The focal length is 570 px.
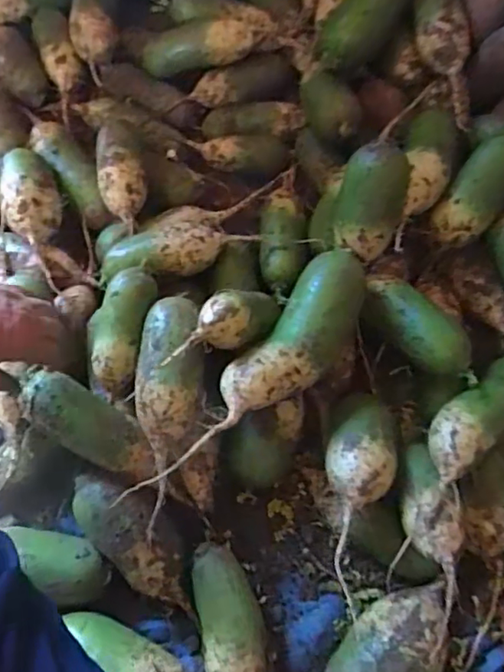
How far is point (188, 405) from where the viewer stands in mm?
554

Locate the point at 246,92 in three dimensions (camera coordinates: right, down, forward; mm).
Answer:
(-9, -357, 838)

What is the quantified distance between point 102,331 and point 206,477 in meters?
0.184

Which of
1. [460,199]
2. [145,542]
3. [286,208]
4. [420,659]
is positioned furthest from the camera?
[286,208]

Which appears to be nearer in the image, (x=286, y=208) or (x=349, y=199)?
(x=349, y=199)

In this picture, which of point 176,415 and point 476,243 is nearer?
point 176,415

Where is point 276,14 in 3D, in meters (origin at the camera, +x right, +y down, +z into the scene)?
(0.036, -0.461, 0.821)

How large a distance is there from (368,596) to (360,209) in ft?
1.273

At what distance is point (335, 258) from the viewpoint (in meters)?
0.576

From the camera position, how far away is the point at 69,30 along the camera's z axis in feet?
2.550

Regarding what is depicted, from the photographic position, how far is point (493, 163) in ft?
1.976

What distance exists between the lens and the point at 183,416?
55.2cm

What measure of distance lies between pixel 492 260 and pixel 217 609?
1.478 ft

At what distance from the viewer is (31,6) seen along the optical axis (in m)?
0.823

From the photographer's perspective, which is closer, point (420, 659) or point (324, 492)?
point (420, 659)

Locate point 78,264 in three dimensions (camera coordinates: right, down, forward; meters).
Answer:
(-0.208, -0.086, 0.680)

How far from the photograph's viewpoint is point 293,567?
59.8 cm

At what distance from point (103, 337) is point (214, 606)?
280mm

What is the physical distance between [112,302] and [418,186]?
34.1cm

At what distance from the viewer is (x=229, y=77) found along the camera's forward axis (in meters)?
0.777

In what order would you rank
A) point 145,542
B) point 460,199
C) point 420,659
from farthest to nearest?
point 460,199
point 145,542
point 420,659

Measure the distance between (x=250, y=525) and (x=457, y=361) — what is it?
27.6cm

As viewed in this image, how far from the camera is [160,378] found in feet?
1.779
